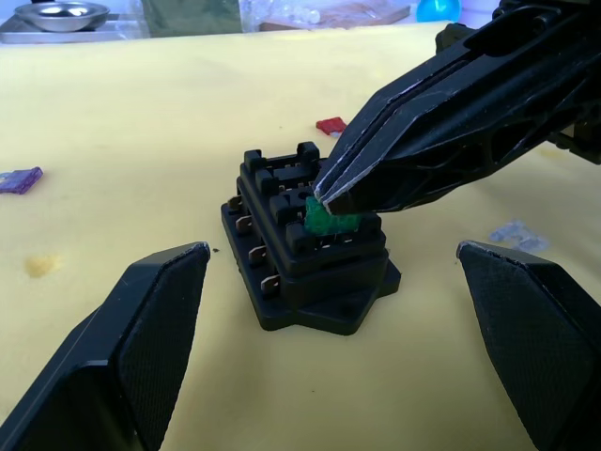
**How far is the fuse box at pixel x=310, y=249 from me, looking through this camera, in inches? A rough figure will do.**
~4 inches

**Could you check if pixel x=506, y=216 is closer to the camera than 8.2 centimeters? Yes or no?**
no

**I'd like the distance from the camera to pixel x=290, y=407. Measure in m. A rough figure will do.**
~0.10 meters

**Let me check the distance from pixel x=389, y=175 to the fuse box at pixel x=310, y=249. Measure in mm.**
~38 millimeters

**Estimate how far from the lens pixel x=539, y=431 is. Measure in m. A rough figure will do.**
~0.07 meters

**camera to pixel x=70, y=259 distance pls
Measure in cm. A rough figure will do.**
~14 centimeters

